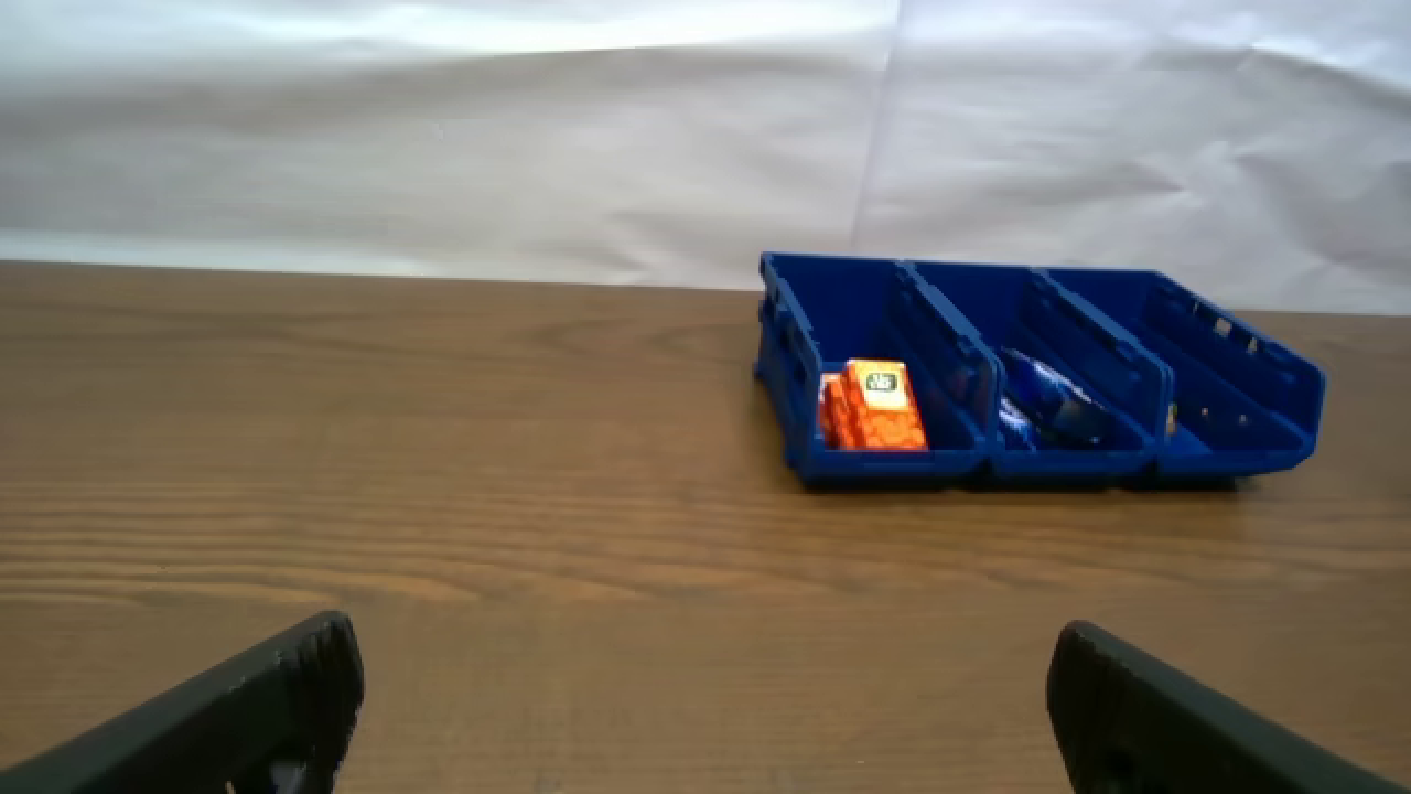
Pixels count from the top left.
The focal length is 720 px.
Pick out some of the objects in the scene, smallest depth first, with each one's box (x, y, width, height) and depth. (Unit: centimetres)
1. orange snack box: [842, 360, 86, 90]; 39.9 cm
2. orange snack box: [822, 373, 40, 77]; 40.3 cm
3. dark blue snack packet: [999, 348, 114, 100]; 41.3 cm
4. dark blue snack packet: [999, 397, 44, 53]; 42.3 cm
5. blue plastic bin: [1047, 269, 278, 210]; 43.0 cm
6. blue plastic bin: [911, 262, 260, 219]; 49.2 cm
7. blue plastic bin: [756, 254, 241, 229]; 49.6 cm

